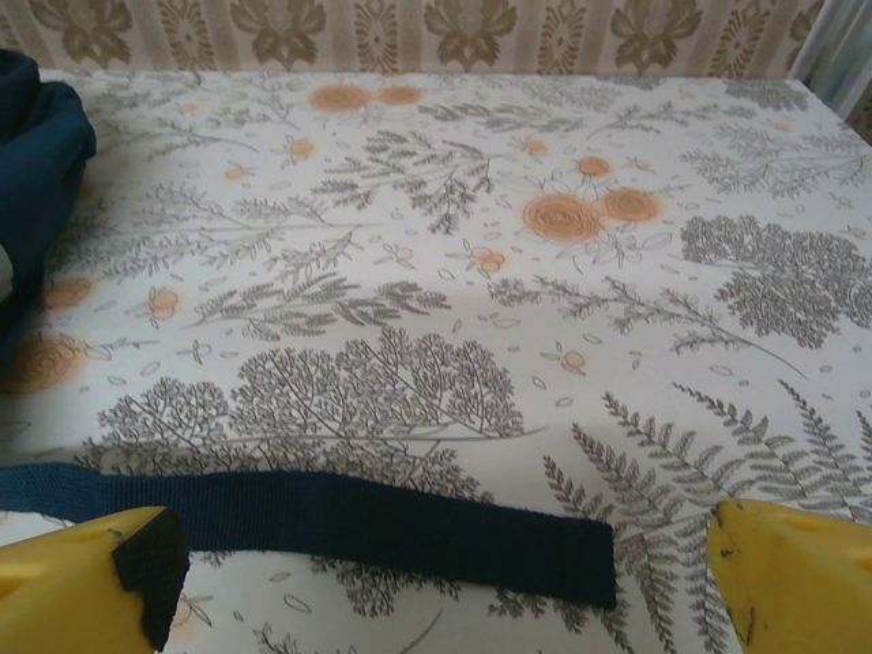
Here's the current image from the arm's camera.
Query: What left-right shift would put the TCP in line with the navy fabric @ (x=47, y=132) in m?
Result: Left: 0.170m
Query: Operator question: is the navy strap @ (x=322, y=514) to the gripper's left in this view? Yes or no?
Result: Yes
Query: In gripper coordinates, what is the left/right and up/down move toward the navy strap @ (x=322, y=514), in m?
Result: Left: 0.036m, then down: 0.047m
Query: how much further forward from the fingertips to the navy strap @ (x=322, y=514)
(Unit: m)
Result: 0.052m
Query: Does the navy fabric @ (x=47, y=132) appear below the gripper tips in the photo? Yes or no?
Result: No
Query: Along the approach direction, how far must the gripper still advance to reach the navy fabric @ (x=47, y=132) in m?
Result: 0.174m
